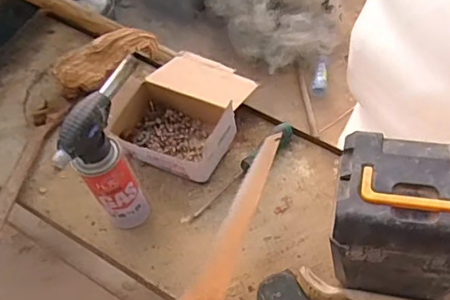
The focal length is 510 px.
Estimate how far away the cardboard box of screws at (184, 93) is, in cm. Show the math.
Edges: (119, 92), (233, 140)
Actual size ≈ 20.9 cm
Apparent size = sqrt((233 - 119)^2 + (140 - 92)^2) = 124 px
Distance = focal length * actual size / apparent size = 510 * 20.9 / 124 = 86.0 cm
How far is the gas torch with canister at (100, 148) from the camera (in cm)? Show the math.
Edges: (127, 55), (142, 224)
Actual size ≈ 24.3 cm
Apparent size = sqrt((142 - 127)^2 + (224 - 55)^2) = 170 px
Distance = focal length * actual size / apparent size = 510 * 24.3 / 170 = 72.9 cm
